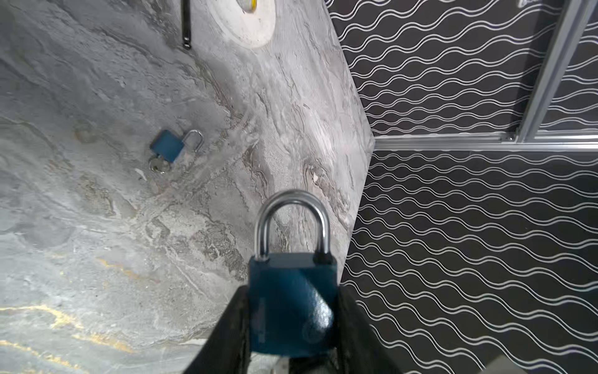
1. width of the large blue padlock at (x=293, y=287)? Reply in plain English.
Close to 0.035 m.
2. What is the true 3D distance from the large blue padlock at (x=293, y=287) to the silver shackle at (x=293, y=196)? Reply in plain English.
roughly 0.033 m
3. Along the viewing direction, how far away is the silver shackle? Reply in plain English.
It's 0.087 m away.
